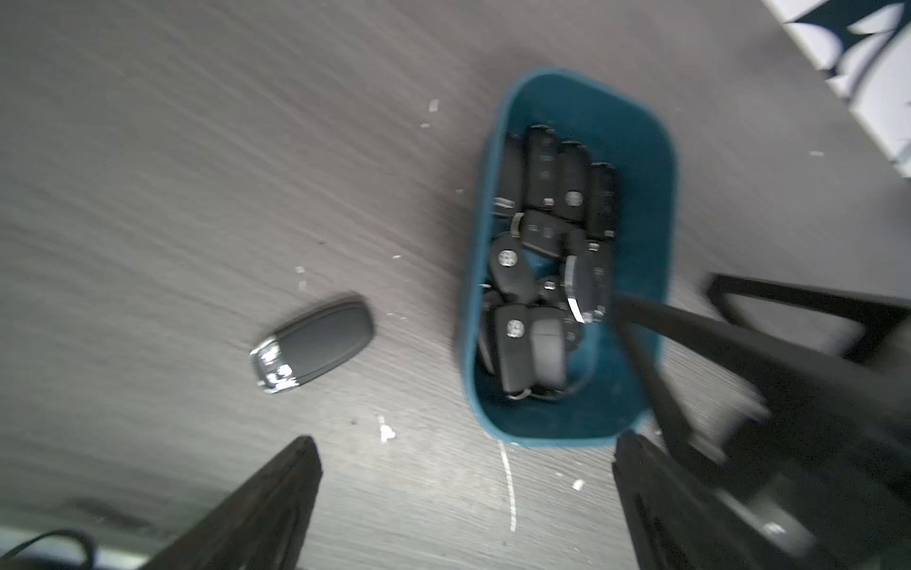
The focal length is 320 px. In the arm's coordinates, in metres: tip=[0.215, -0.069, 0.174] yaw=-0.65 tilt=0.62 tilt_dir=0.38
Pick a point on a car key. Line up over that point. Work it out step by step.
Car key: pixel (574, 155)
Spot straight below the gripper: (390, 355)
Gap right in the image: about 0.154 m
Gap up in the image: about 0.158 m
Image right, in the arm's axes = (cos(yaw), sin(yaw)) = (cos(-0.65), sin(-0.65)) = (0.796, -0.605)
Image up, in the arm's axes = (-sin(yaw), cos(yaw)) = (0.605, 0.796)
Move = gap right * image right + gap up * image up = 0.154 * (0.796, -0.605) + 0.158 * (0.605, 0.796) = (0.218, 0.033) m
Goal = tip + move = (0.215, -0.069) + (0.218, 0.033) = (0.433, -0.036) m
Distance to move = sqrt(0.218^2 + 0.033^2) = 0.220 m
Lined up already (within 0.02 m)? 0.220 >= 0.02, so no
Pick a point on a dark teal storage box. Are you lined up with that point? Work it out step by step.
Dark teal storage box: pixel (555, 98)
Spot straight below the gripper: (390, 355)
Gap right in the image: about 0.114 m
Gap up in the image: about 0.185 m
Image right, in the arm's axes = (cos(yaw), sin(yaw)) = (cos(-0.65), sin(-0.65)) = (0.796, -0.605)
Image up, in the arm's axes = (-sin(yaw), cos(yaw)) = (0.605, 0.796)
Move = gap right * image right + gap up * image up = 0.114 * (0.796, -0.605) + 0.185 * (0.605, 0.796) = (0.203, 0.078) m
Goal = tip + move = (0.215, -0.069) + (0.203, 0.078) = (0.418, 0.009) m
Distance to move = sqrt(0.203^2 + 0.078^2) = 0.217 m
Lined up (within 0.02 m)? 0.217 >= 0.02, so no
